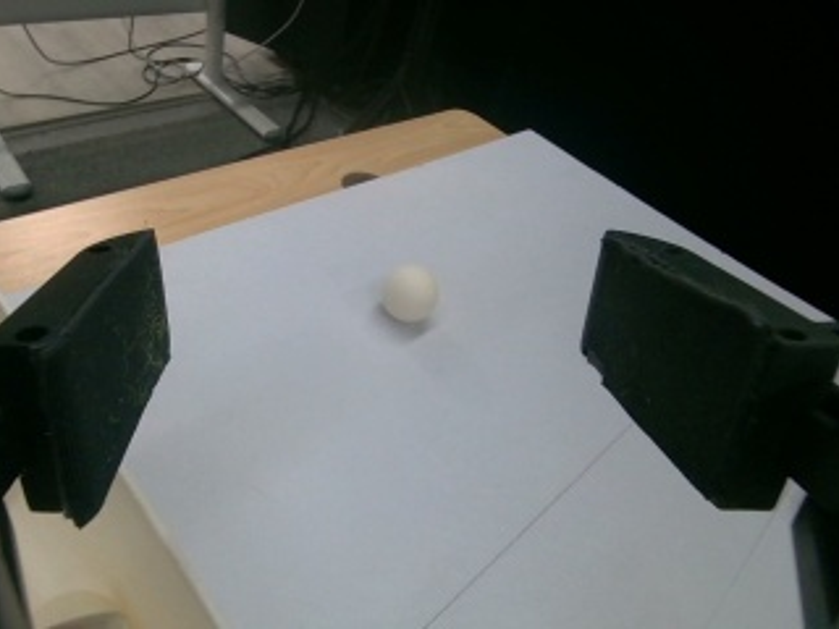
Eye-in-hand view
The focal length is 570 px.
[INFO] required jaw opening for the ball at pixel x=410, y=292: 1.5 inches
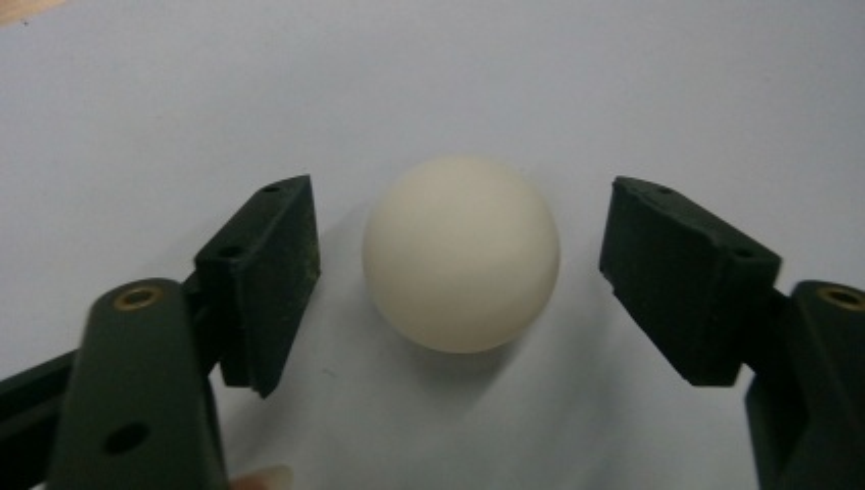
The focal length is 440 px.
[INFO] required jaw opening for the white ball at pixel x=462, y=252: 1.5 inches
